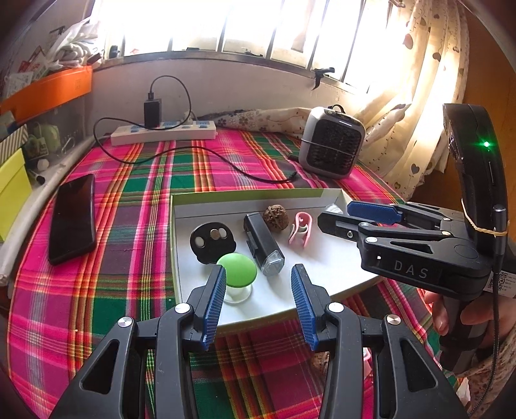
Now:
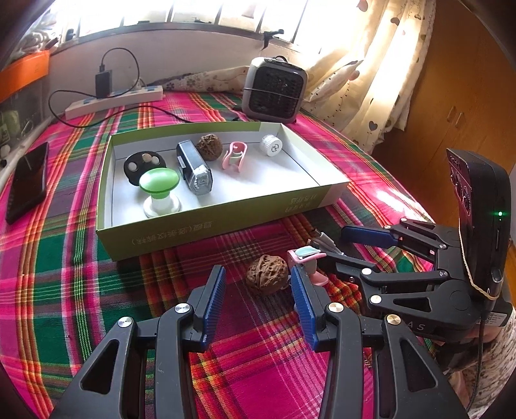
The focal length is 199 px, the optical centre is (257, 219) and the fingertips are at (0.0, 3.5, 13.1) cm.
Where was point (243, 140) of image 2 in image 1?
[306, 209]
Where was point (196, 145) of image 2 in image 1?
[264, 217]
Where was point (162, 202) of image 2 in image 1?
[237, 289]
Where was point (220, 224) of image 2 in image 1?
[293, 316]
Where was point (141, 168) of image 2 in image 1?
[209, 244]
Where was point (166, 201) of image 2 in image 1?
[240, 289]
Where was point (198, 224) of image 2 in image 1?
[276, 319]
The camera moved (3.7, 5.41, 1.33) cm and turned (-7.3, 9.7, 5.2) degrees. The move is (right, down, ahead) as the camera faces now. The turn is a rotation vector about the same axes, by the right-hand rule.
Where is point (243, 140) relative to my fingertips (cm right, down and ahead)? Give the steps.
Same point in image 1: (306, 209)
Lens distortion: too large to triangulate
Depth ≈ 26.8 cm
Right of the camera ≈ -2.1 cm
Down from the camera ≈ -11.2 cm
Offset = (right, down, depth) - fingertips = (-2.1, -11.2, 26.8) - (0.0, 3.5, 13.1) = (-2.1, -14.7, 13.7) cm
Would the fingertips close on that exact spot? no
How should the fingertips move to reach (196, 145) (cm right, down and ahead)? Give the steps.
Same point in image 1: (264, 217)
Lens distortion: too large to triangulate
Depth ≈ 21.3 cm
Right of the camera ≈ -7.1 cm
Down from the camera ≈ -8.6 cm
Offset = (right, down, depth) - fingertips = (-7.1, -8.6, 21.3) - (0.0, 3.5, 13.1) = (-7.1, -12.1, 8.2) cm
Would the fingertips close on that exact spot? no
